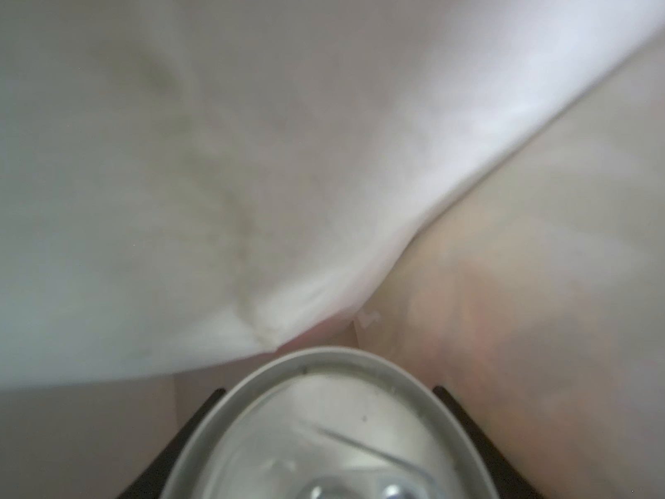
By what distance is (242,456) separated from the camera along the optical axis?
2.89 inches

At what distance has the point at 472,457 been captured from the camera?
2.63 inches

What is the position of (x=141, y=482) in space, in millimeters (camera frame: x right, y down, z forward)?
(-41, 46, 60)

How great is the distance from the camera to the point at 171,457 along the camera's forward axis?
0.066 metres

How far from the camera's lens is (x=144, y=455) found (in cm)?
13.4

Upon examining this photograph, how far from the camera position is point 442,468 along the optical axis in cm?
7.4

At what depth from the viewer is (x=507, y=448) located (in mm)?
142

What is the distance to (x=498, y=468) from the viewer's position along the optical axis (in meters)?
0.063

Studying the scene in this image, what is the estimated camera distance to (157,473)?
6.2cm

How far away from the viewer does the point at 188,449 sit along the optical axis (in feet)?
0.226
